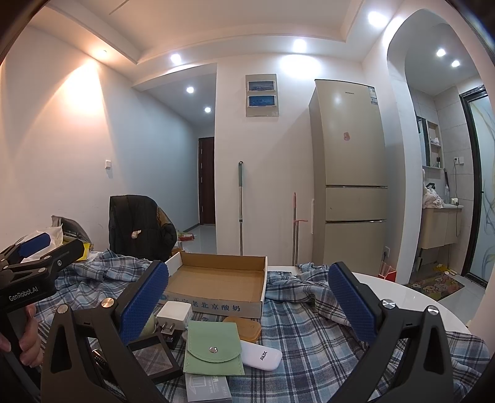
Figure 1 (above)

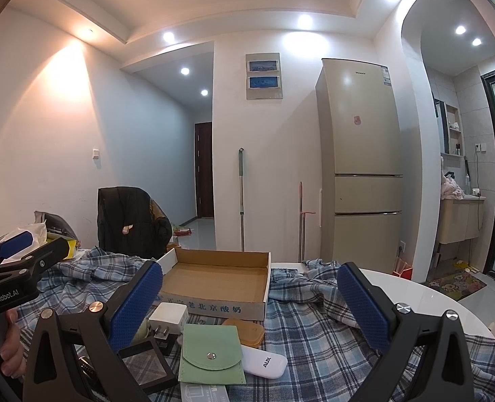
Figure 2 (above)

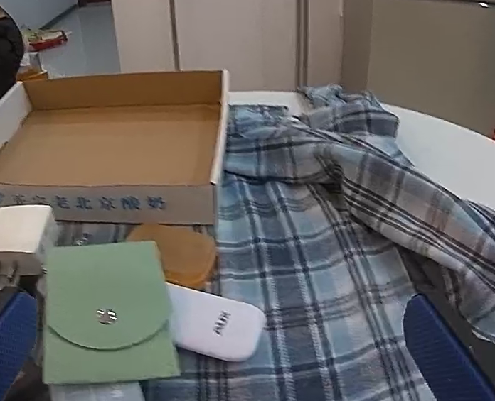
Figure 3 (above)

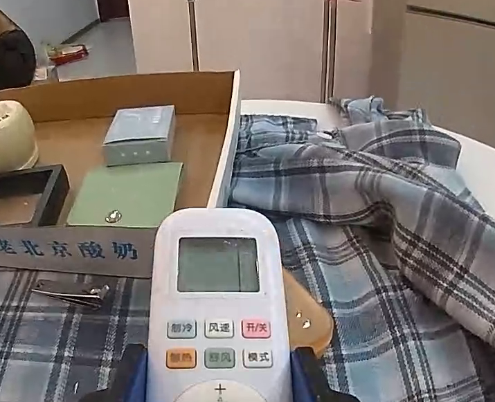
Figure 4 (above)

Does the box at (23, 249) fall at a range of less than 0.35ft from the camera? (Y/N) N
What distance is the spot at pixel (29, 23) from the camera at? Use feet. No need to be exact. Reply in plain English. Depth: 9ft.
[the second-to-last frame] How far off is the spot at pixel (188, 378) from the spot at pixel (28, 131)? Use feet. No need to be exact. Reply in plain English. 1ft
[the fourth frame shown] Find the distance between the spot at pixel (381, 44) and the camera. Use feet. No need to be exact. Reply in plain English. 4ft, roughly.
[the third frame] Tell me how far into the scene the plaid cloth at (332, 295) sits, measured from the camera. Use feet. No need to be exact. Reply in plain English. The plaid cloth at (332, 295) sits about 1ft away.
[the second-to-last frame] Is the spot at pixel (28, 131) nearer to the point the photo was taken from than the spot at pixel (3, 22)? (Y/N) Y
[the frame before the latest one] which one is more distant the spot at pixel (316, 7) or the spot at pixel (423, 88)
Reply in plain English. The spot at pixel (316, 7) is the more distant one.
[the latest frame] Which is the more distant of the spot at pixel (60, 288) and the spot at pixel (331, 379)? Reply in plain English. That would be the spot at pixel (60, 288).
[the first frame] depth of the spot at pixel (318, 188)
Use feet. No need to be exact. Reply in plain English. Depth: 5ft.
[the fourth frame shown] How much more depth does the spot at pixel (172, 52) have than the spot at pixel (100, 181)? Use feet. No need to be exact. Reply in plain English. The spot at pixel (172, 52) is 4ft farther back.
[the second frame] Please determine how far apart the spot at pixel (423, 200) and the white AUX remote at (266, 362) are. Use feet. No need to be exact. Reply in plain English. approx 5ft
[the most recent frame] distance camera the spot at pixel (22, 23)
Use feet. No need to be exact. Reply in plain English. 9ft, roughly.
